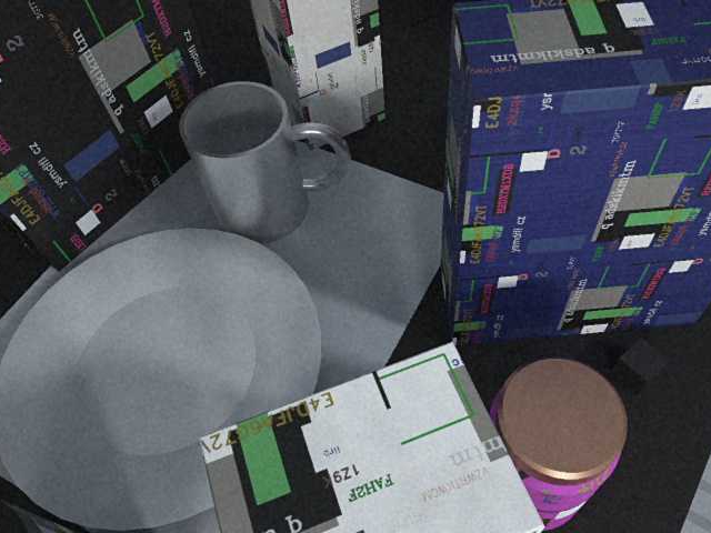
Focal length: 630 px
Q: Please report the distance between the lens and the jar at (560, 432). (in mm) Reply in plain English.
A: The distance from the camera to the jar at (560, 432) is 271 millimetres.
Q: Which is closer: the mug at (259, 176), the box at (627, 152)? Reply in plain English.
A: Between the mug at (259, 176) and the box at (627, 152), the one more in the foreground is the box.
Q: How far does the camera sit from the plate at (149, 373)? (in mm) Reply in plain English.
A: The plate at (149, 373) is at a depth of 414 millimetres.
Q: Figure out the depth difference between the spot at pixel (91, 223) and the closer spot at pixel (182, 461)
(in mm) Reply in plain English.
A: Compared with the spot at pixel (182, 461), the spot at pixel (91, 223) is farther from the lens by 95 millimetres.
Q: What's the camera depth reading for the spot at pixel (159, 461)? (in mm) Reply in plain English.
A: Measured from the camera, the spot at pixel (159, 461) is 380 millimetres away.
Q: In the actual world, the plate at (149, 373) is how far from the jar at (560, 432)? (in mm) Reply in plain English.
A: The distance from the plate at (149, 373) to the jar at (560, 432) is 263 millimetres.
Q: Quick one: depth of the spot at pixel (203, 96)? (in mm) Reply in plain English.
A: Looking through the camera, the spot at pixel (203, 96) is about 426 millimetres away.
